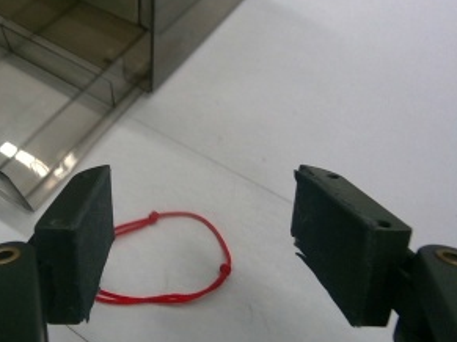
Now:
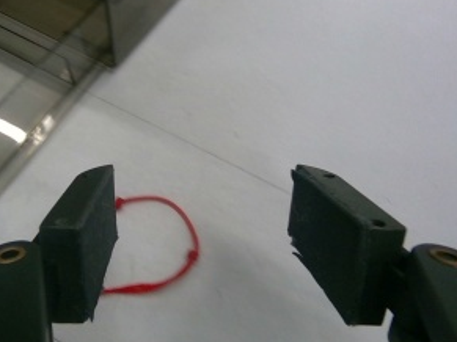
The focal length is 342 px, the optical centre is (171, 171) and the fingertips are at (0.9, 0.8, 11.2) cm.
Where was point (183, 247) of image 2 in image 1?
[215, 262]
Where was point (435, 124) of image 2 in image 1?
[454, 158]
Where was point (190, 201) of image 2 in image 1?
[222, 219]
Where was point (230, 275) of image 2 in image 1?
[261, 290]
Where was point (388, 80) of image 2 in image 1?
[406, 115]
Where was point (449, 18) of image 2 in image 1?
out of view
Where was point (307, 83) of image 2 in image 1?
[329, 115]
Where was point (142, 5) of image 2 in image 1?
[178, 37]
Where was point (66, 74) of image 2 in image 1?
[108, 97]
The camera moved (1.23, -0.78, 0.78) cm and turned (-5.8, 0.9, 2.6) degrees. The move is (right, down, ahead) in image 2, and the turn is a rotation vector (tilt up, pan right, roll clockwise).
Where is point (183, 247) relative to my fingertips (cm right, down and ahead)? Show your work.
In image 1: (215, 262)
Lens distortion: small
With the camera's turn undone = (215, 262) rotated by (5.8, -0.9, -2.6) degrees = (212, 224)
Parallax in x = 212 - 183 = 29 px
Pixels from centre = 212 - 171 = 41 px
Depth = (focal length * move right - pixels from centre * move ahead) / parallax = (342 * 1.23 - 41 * 0.78) / 29 = (420.66 - 31.98) / 29 = 388.68 / 29 = 13.4 cm
Right of the camera = (x - centre x) * depth / focal length = (183 - 171) * 13.4 / 342 = 0.5 cm
Down from the camera = (y - centre y) * depth / focal length = (247 - 171) * 13.4 / 342 = 3.0 cm
From the fingertips = (right, down, depth) - fingertips = (0.5, 3.0, 13.4) - (0.9, 0.8, 11.2) = (-0.4, 2.2, 2.2) cm
Between the fingers? no
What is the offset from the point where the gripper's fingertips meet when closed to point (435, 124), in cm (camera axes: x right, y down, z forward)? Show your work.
In image 1: (454, 158)
Lens distortion: small
With the camera's turn undone = (454, 158) rotated by (5.8, -0.9, -2.6) degrees = (446, 111)
Parallax in y = 111 - 124 = -13 px
Pixels from centre = 111 - 171 = -60 px
Depth = (focal length * move down - pixels from centre * move ahead) / parallax = (342 * (-0.78) - (-60) * 0.78) / (-13) = (-266.76 - (-46.8)) / (-13) = -219.96 / (-13) = 16.9 cm
Right of the camera: about 13.2 cm
Down from the camera: about -2.3 cm
From the fingertips = (right, down, depth) - fingertips = (13.2, -2.3, 16.9) - (0.9, 0.8, 11.2) = (12.3, -3.1, 5.7) cm
Between the fingers? no
